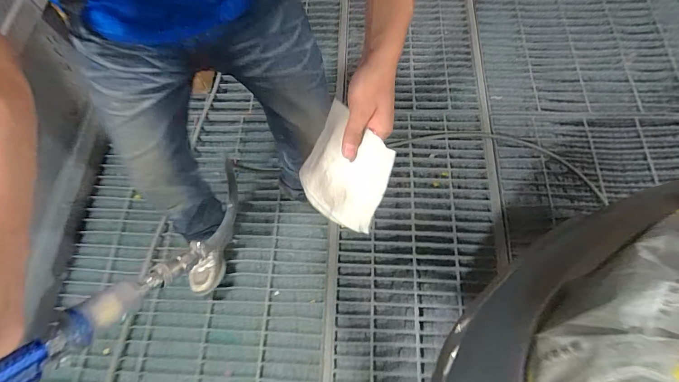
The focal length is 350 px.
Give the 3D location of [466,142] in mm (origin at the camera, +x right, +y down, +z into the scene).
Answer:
(478, -182, 1319)

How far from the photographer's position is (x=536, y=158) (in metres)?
1.274

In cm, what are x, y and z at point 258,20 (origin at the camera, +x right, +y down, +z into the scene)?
(-13.9, -29.1, 59.5)

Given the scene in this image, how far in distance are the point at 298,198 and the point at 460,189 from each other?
0.590 m

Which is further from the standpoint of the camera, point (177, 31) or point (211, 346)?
point (211, 346)

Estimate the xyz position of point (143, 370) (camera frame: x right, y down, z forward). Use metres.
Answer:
(-0.592, 0.543, 1.052)

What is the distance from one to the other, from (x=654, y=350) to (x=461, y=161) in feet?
3.250

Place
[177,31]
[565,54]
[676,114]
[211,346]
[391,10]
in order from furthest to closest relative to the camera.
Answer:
[565,54] → [676,114] → [211,346] → [177,31] → [391,10]

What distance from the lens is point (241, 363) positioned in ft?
3.442

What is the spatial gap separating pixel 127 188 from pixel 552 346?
1.357 m

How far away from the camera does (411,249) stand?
118.0 centimetres

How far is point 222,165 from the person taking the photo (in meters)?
1.325

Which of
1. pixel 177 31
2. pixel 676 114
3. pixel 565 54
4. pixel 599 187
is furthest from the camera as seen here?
pixel 565 54

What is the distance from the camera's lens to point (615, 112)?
4.808 ft

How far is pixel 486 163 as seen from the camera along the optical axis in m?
1.278

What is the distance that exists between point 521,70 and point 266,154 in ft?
3.631

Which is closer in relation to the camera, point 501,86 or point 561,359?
point 561,359

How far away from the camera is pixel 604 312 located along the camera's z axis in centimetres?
40.5

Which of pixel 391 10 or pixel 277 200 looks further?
pixel 277 200

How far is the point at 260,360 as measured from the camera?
1.045 meters

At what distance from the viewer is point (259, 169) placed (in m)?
1.318

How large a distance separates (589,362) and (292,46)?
624 millimetres

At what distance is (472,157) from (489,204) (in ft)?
0.620
